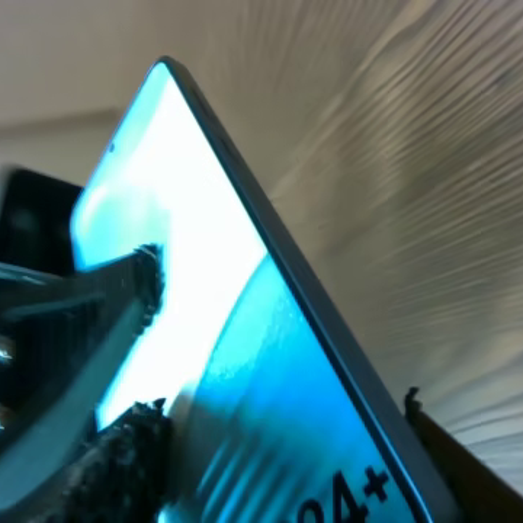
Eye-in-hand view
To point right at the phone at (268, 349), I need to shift 4 mm to the left and 23 mm up.
